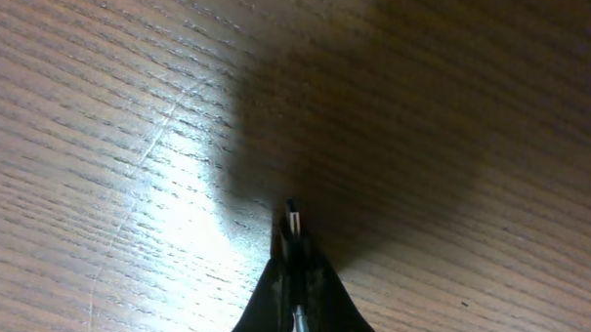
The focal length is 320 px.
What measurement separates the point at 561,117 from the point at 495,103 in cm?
1.6

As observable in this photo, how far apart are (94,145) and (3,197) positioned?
0.034m

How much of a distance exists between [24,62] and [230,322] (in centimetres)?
9.3

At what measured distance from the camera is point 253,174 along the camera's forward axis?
82 millimetres

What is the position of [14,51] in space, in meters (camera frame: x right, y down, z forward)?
(-0.064, -0.026, 0.070)

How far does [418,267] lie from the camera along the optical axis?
9.4 cm

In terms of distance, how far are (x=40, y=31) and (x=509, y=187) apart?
11.9 cm

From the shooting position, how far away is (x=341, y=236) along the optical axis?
0.296 feet

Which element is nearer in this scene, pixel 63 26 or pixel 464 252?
pixel 63 26

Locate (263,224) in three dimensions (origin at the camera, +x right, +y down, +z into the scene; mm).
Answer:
(-9, 16, 89)

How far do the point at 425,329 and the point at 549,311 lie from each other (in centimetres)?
3.8

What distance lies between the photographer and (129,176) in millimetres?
83

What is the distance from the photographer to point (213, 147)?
0.261 feet

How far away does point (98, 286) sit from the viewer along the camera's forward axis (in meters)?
0.099

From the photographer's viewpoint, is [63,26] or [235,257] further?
[235,257]

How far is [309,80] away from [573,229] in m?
0.084

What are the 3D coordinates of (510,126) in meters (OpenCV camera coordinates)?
(0.052, -0.010, 0.077)

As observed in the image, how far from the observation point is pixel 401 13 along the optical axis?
67 mm

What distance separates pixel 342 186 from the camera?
3.29 inches

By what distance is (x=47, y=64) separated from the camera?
72mm

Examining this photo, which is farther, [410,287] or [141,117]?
[410,287]
